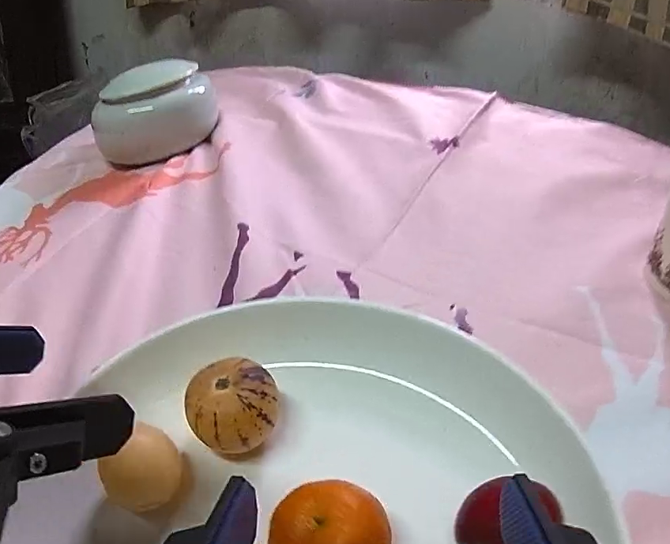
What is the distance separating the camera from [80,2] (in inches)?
49.17

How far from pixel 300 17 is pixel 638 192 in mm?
924

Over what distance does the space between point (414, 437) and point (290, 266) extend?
148mm

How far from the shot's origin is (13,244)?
0.38m

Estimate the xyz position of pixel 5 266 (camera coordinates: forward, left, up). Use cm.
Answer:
(35.3, 28.6, 1.9)

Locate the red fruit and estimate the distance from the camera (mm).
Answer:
(487, 534), 140 mm

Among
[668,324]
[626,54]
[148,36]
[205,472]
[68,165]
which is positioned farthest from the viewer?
[148,36]

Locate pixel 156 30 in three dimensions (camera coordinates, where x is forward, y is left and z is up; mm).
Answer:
(1210, 514, 710)

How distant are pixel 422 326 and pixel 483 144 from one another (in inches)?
11.03

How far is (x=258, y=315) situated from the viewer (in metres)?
0.23

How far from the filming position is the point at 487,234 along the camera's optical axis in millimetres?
334

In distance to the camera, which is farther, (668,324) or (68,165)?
(68,165)

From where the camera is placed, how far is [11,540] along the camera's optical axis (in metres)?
0.15

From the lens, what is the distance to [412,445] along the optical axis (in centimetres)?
20.1

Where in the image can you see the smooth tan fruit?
(144, 467)

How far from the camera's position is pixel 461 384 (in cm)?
20.7

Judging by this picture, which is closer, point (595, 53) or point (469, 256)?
point (469, 256)

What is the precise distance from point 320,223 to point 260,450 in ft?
0.62

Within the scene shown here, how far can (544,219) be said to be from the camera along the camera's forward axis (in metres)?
0.35

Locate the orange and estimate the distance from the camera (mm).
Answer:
[329,542], 140 mm
